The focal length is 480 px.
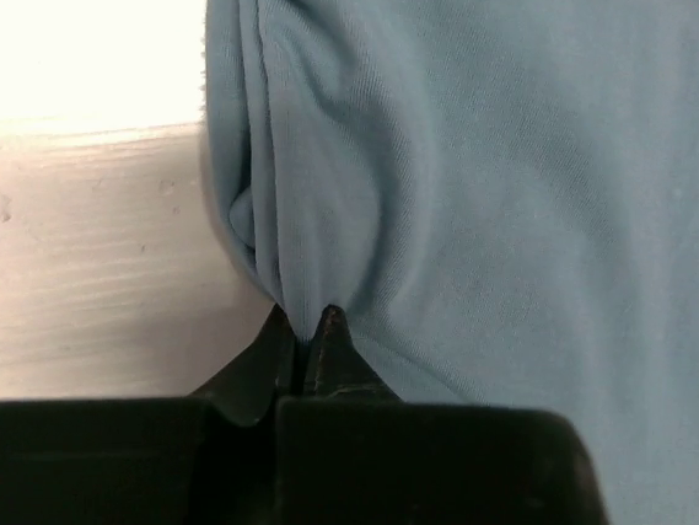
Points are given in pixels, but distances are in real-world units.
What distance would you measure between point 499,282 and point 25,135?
0.14 metres

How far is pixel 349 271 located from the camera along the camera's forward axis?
0.452ft

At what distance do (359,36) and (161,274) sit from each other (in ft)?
0.28

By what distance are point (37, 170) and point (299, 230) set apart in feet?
0.23

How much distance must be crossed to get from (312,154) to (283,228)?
21mm

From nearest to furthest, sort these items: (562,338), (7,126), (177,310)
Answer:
(7,126)
(177,310)
(562,338)

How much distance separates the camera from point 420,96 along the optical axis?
133 millimetres

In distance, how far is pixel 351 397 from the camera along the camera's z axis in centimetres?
7.9

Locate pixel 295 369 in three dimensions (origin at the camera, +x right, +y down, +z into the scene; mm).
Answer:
(-11, 22, 97)

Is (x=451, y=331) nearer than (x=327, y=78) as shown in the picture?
No

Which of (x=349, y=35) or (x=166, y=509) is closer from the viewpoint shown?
(x=166, y=509)

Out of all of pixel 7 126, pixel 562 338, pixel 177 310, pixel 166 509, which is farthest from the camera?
pixel 562 338

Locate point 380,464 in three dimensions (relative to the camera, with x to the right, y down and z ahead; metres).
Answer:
(0.002, 0.013, 0.032)

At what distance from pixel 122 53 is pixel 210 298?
2.78 inches

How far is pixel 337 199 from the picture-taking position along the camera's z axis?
0.13 meters

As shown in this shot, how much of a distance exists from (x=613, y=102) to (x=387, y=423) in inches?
6.22

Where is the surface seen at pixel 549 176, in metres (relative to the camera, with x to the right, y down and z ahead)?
(0.063, -0.027, 0.154)

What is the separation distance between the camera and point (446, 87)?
139 mm

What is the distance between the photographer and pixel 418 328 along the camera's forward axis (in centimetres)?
14.8

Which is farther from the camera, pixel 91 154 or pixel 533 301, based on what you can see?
pixel 533 301

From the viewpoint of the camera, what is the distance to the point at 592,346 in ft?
0.57

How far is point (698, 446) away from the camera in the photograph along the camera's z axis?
0.21 metres

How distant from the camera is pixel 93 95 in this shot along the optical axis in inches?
4.80
